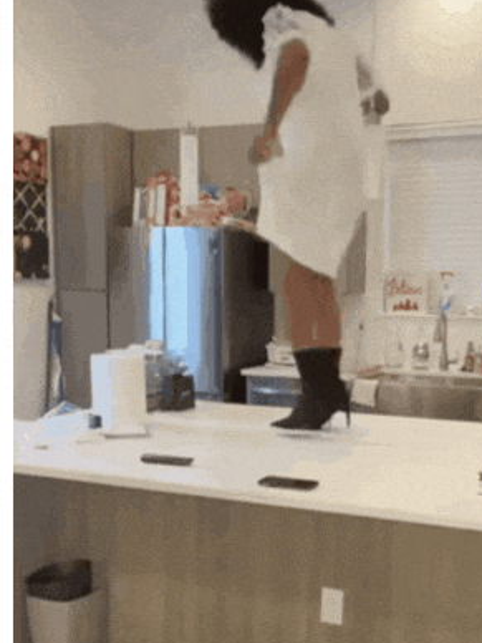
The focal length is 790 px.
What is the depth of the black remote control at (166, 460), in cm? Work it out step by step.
Opposite edges: (140, 458), (192, 462)
Physical size across the view: about 12.8 cm
Size in pixels = sqrt((192 - 140)^2 + (462 - 458)^2) = 52 px
Depth = focal length * physical size / size in pixels = 790 * 12.8 / 52 = 194.5 cm
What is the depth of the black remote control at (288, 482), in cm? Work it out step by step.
Opposite edges: (258, 480), (317, 486)
Physical size across the view: about 12.9 cm
Size in pixels = sqrt((317 - 258)^2 + (486 - 480)^2) = 59 px
Depth = focal length * physical size / size in pixels = 790 * 12.9 / 59 = 172.7 cm
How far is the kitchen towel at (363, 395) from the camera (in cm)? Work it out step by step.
Opposite edges: (367, 378), (362, 407)
Physical size across the view: about 12.6 cm
Size in pixels = sqrt((367 - 362)^2 + (407 - 378)^2) = 29 px
Depth = focal length * physical size / size in pixels = 790 * 12.6 / 29 = 343.2 cm
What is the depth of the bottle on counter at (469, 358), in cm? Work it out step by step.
Opposite edges: (469, 341), (467, 372)
Physical size across the view: about 16.9 cm
Size in pixels = sqrt((469 - 467)^2 + (372 - 341)^2) = 31 px
Depth = focal length * physical size / size in pixels = 790 * 16.9 / 31 = 430.7 cm
